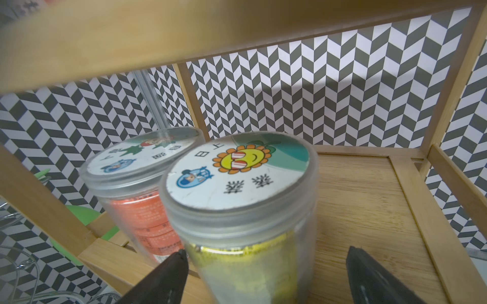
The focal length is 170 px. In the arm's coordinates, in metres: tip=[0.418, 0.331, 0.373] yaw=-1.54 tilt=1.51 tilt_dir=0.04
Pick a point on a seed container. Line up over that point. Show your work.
Seed container: pixel (237, 171)
Spot straight below the gripper: (258, 256)
Gap right in the picture ≈ -0.004 m
Gap up in the picture ≈ 0.014 m
Picture right, in the arm's axes = (cos(yaw), sin(yaw)) = (cos(-1.54), sin(-1.54)) = (0.031, -1.000)
Picture up, in the arm's axes = (-sin(yaw), cos(yaw)) = (1.000, 0.031)
Move = gap right · picture right + gap up · picture up = -0.004 · (0.031, -1.000) + 0.014 · (1.000, 0.031) = (0.014, 0.004) m
Target = tip + move = (0.418, 0.331) + (0.014, 0.004) = (0.432, 0.335) m
Length of the move = √(0.014² + 0.004²) = 0.015 m
Lined up before moving (within 0.02 m)? 0.015 < 0.02, so yes
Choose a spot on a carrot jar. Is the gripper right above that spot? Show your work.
Carrot jar: pixel (136, 163)
Spot straight below the gripper: (258, 256)
Gap right in the picture ≈ -0.073 m
Gap up in the picture ≈ 0.036 m
Picture right, in the arm's axes = (cos(yaw), sin(yaw)) = (cos(-1.54), sin(-1.54)) = (0.031, -1.000)
Picture up, in the arm's axes = (-sin(yaw), cos(yaw)) = (1.000, 0.031)
Move = gap right · picture right + gap up · picture up = -0.073 · (0.031, -1.000) + 0.036 · (1.000, 0.031) = (0.034, 0.074) m
Target = tip + move = (0.418, 0.331) + (0.034, 0.074) = (0.452, 0.405) m
Length of the move = √(0.034² + 0.074²) = 0.081 m
Lined up (within 0.02 m)? 0.081 ≥ 0.02, so no
